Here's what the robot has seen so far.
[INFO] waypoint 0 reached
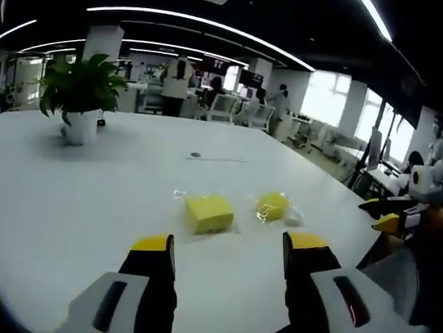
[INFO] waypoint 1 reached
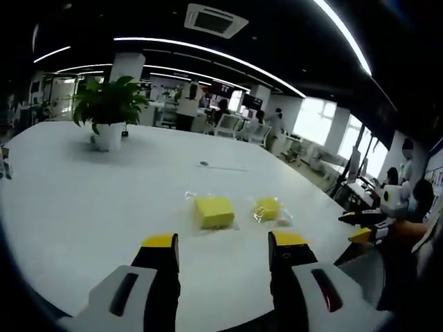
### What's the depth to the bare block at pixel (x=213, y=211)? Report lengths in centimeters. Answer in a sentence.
The bare block at pixel (x=213, y=211) sits 33.5 centimeters from the camera.

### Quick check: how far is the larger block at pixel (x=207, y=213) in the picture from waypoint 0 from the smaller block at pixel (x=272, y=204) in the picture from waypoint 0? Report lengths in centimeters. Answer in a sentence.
The direct distance between the larger block at pixel (x=207, y=213) in the picture from waypoint 0 and the smaller block at pixel (x=272, y=204) in the picture from waypoint 0 works out to 17.2 centimeters.

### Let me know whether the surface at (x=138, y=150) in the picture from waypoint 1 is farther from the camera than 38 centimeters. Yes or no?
Yes

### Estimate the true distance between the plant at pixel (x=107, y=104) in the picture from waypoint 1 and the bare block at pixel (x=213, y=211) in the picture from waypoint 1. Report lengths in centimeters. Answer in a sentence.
A straight line from the plant at pixel (x=107, y=104) in the picture from waypoint 1 to the bare block at pixel (x=213, y=211) in the picture from waypoint 1 would be 54.7 centimeters long.

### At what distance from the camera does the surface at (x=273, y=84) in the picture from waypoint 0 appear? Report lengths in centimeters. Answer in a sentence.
The depth of the surface at (x=273, y=84) in the picture from waypoint 0 is 634.3 centimeters.

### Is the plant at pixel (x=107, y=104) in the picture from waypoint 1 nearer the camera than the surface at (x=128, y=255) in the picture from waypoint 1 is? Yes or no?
No

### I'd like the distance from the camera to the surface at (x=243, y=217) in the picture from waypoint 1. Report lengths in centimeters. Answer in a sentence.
The camera sees the surface at (x=243, y=217) in the picture from waypoint 1 at a depth of 40.5 centimeters.

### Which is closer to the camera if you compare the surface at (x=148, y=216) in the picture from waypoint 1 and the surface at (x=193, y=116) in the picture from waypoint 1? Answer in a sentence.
Comparing how far the surface at (x=148, y=216) in the picture from waypoint 1 and the surface at (x=193, y=116) in the picture from waypoint 1 are from the camera, the nearer is the surface at (x=148, y=216) in the picture from waypoint 1.

